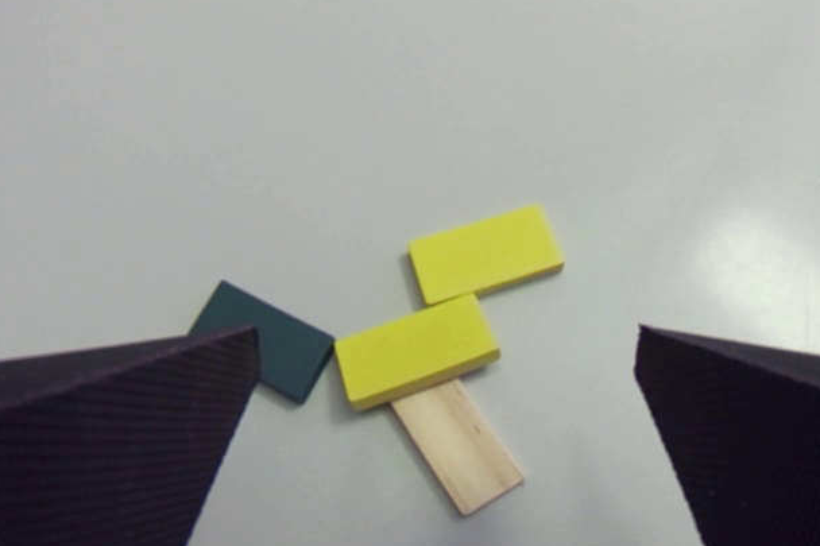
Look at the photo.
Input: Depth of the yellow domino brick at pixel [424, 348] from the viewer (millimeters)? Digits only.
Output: 161
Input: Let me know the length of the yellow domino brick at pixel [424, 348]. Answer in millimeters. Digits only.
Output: 42
